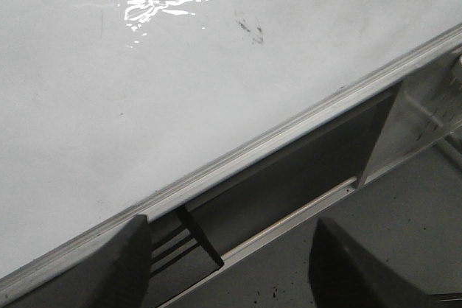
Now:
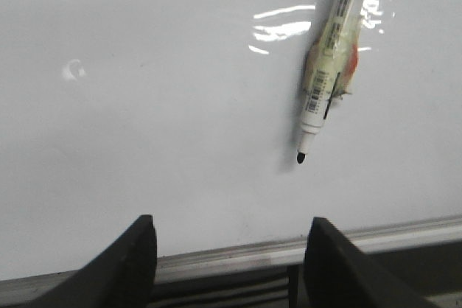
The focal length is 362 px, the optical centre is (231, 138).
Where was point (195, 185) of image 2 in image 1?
[33, 186]
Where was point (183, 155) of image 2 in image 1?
[6, 163]
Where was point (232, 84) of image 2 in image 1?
[24, 79]
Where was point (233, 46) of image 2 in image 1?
[7, 43]
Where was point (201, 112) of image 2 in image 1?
[5, 116]
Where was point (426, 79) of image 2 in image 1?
[204, 22]
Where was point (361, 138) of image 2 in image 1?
[172, 91]
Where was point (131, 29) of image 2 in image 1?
out of view
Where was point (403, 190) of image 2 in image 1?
[227, 123]
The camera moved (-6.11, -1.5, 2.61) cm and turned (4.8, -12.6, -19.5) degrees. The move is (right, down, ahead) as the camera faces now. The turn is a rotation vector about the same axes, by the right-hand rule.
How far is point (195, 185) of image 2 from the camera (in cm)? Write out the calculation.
In image 1: (33, 186)
Lens distortion: small
Corrected for the turn = (33, 186) rotated by (-4.8, 12.6, 19.5) degrees = (116, 160)
Disparity in x = 116 - 195 = -79 px
Pixels from centre = 116 - 231 = -115 px
Depth = (focal length * move right - pixels from centre * move ahead) / disparity = (362 * (-6.11) - (-115) * 2.61) / (-79) = (-2211.82 - (-300.15)) / (-79) = -1911.67 / (-79) = 24.2 cm
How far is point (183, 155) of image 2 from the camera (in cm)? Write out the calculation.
In image 1: (6, 163)
Lens distortion: small
Corrected for the turn = (6, 163) rotated by (-4.8, 12.6, 19.5) degrees = (102, 133)
Disparity in x = 102 - 183 = -81 px
Pixels from centre = 102 - 231 = -129 px
Depth = (focal length * move right - pixels from centre * move ahead) / disparity = (362 * (-6.11) - (-129) * 2.61) / (-81) = (-2211.82 - (-336.69)) / (-81) = -1875.13 / (-81) = 23.1 cm
